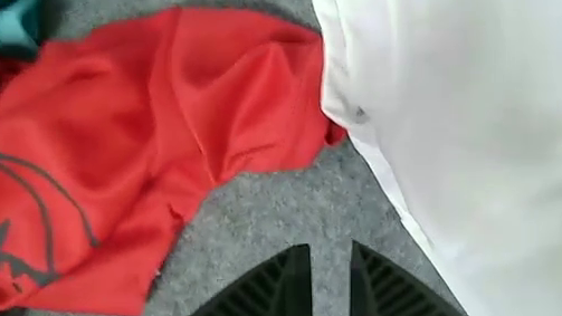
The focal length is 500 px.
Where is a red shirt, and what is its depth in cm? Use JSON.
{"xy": [141, 161], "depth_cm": 18.9}
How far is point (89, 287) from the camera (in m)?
0.221
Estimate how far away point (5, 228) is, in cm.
20.4
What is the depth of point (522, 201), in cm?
21.0
